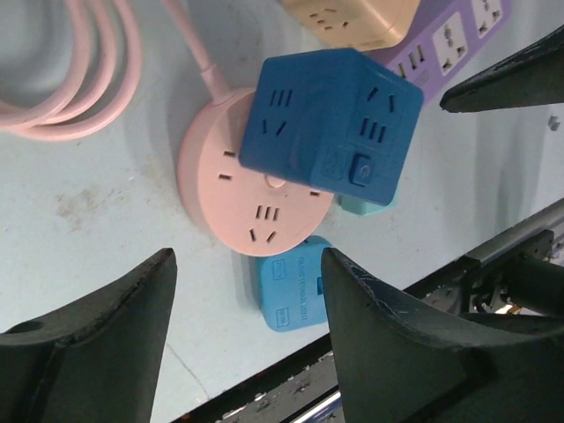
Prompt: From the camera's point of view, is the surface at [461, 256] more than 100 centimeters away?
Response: no

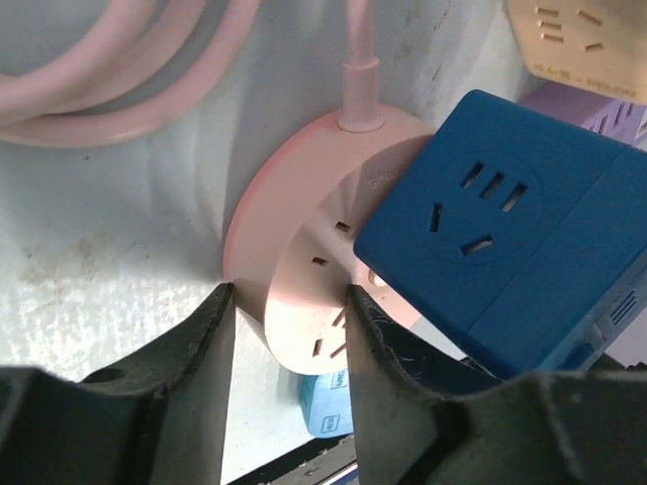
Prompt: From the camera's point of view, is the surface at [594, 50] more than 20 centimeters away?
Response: no

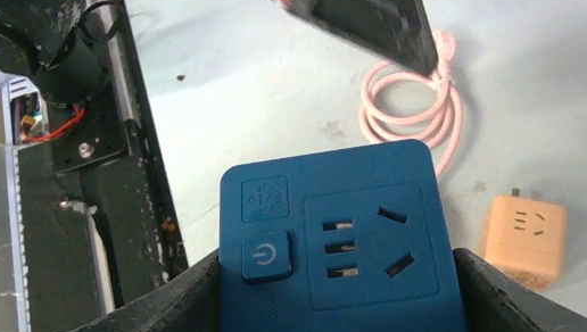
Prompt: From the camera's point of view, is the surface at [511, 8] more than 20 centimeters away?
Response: yes

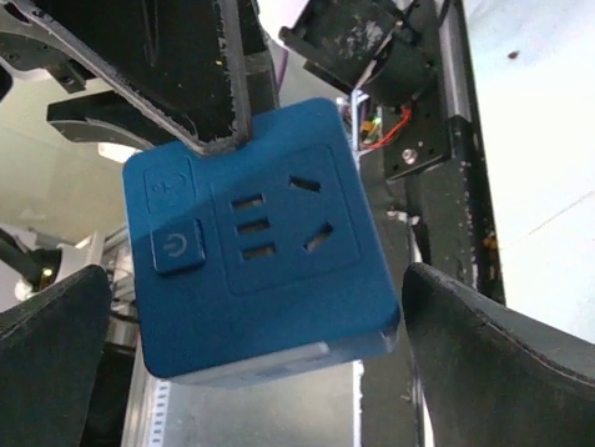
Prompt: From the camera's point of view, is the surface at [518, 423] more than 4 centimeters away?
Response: yes

